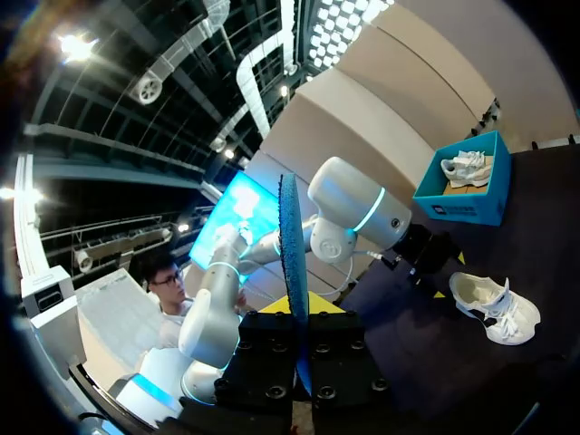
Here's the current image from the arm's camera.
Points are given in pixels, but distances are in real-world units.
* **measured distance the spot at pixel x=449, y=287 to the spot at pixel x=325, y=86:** 1.94 m
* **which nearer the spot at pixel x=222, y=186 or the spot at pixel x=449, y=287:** the spot at pixel x=449, y=287
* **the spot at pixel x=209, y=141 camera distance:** 5.92 m
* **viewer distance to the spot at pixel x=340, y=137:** 1.59 m
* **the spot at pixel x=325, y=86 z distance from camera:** 1.54 m
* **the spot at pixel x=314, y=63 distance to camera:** 4.64 m
